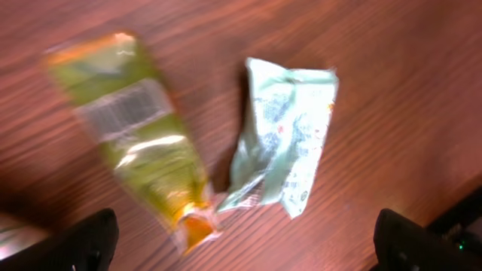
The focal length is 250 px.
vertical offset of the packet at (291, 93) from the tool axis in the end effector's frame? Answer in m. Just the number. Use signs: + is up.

0.024

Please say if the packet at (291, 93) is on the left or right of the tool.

right

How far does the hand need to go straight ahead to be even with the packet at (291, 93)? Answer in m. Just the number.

0.094

